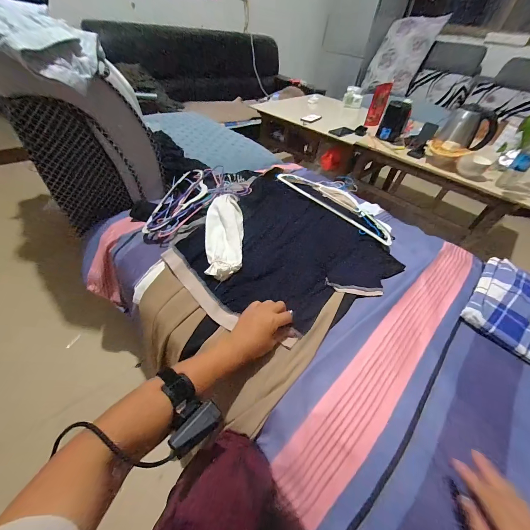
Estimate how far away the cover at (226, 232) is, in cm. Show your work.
Opposite edges: (224, 193), (223, 281)
Physical size ≈ 23.1 cm
Apparent size = √((224 − 223)² + (281 − 193)²) = 88 px
Focal length ≈ 250 px
Depth = focal length × physical size / apparent size = 250 × 23.1 / 88 = 65.6 cm
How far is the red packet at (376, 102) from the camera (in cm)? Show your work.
Opposite edges: (385, 82), (370, 127)
Physical size ≈ 28.8 cm
Apparent size = √((385 − 370)² + (127 − 82)²) = 47 px
Depth = focal length × physical size / apparent size = 250 × 28.8 / 47 = 153.2 cm
